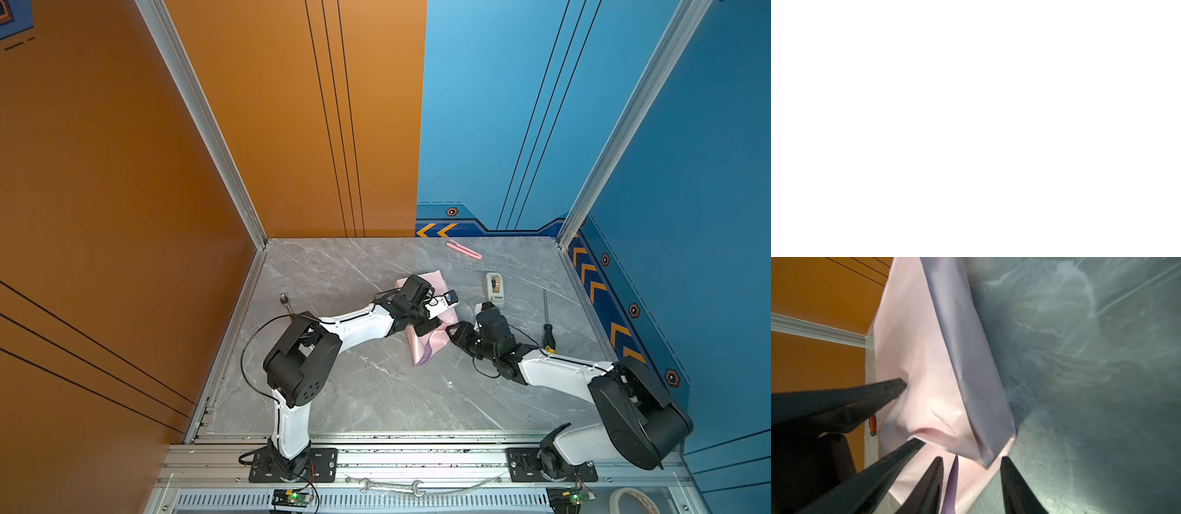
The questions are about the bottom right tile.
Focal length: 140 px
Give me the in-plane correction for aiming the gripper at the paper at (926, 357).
1.1 inches to the left, 2.3 inches up
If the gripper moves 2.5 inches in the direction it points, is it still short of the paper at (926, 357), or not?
no
